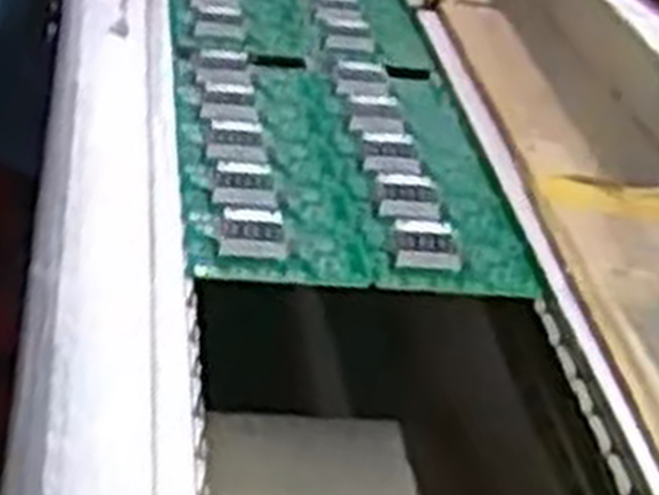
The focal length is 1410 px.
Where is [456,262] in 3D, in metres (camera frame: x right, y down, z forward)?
(0.045, 0.005, 0.499)

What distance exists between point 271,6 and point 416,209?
234mm

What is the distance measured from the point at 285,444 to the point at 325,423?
2.0cm

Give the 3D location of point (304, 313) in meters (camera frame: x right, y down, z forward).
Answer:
(-0.010, 0.027, 0.590)

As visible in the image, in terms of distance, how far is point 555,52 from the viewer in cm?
72.0

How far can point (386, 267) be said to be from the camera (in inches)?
19.69

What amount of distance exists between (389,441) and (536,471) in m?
0.064

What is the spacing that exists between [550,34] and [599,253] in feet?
0.811

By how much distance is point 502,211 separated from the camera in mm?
552

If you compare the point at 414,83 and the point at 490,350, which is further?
the point at 414,83

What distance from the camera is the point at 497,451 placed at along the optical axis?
1.900 feet

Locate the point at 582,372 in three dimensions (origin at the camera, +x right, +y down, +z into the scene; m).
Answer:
(0.081, 0.040, 0.458)

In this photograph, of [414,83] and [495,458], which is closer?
[495,458]

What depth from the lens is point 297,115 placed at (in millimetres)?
604

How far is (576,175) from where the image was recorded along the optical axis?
0.573 m

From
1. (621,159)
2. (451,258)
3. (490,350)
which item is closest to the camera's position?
(451,258)

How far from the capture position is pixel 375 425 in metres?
0.600

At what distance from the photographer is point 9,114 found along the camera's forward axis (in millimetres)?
1332

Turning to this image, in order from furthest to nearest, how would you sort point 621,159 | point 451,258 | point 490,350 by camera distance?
point 621,159
point 490,350
point 451,258

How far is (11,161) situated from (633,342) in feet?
3.254

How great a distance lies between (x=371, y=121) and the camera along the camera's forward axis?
1.959 ft

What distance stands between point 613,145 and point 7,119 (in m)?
0.828

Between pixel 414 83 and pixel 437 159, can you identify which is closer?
pixel 437 159
